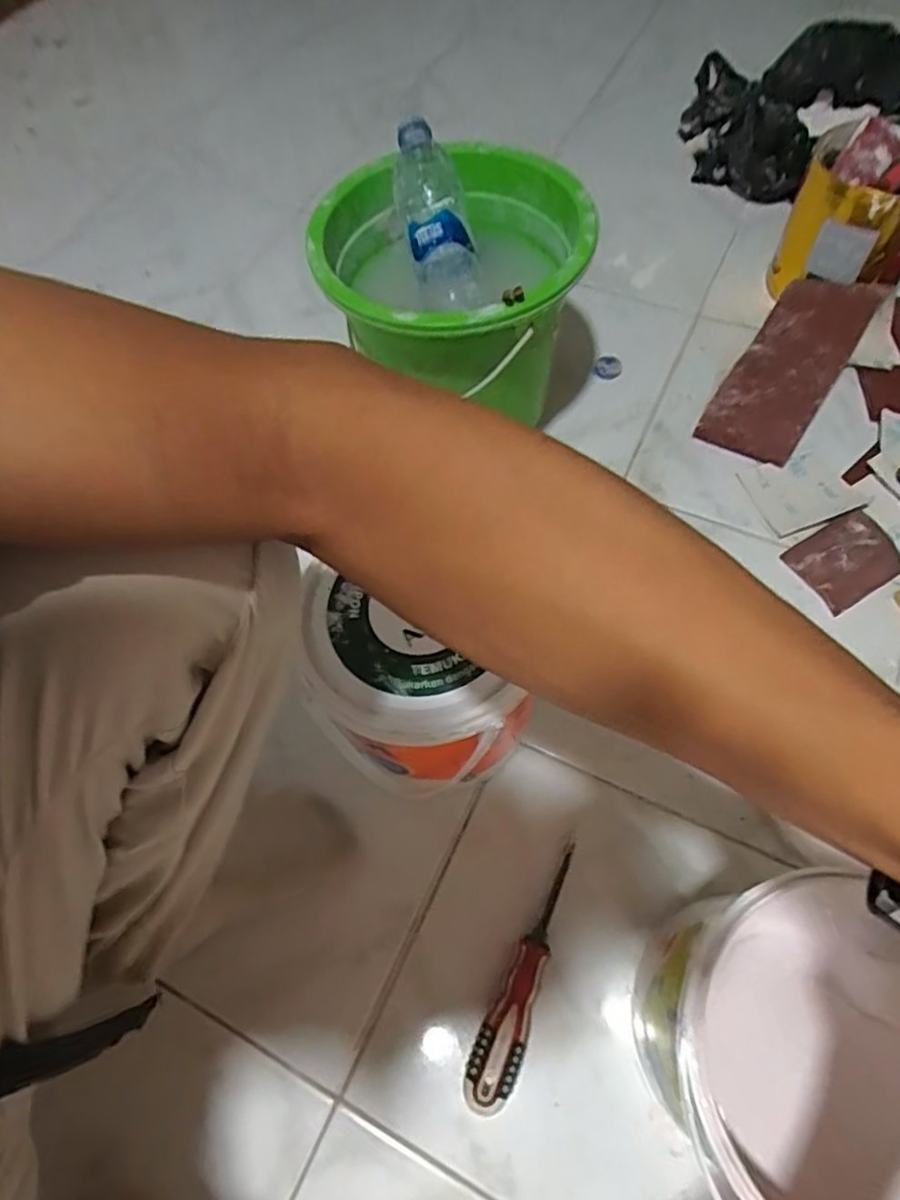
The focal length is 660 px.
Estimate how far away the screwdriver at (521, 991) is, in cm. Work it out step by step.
Edges: (570, 842), (479, 1115)
Real size across the view: about 21.8 cm
Apparent size = sqrt((570 - 479)^2 + (1115 - 842)^2) = 288 px
Distance from the camera = focal length * real size / apparent size = 660 * 21.8 / 288 = 50.0 cm
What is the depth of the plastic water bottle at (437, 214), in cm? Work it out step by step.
Edges: (408, 120), (456, 312)
Real size across the view: about 19.0 cm
Apparent size = sqrt((456 - 408)^2 + (312 - 120)^2) = 198 px
Distance from the camera = focal length * real size / apparent size = 660 * 19.0 / 198 = 63.3 cm
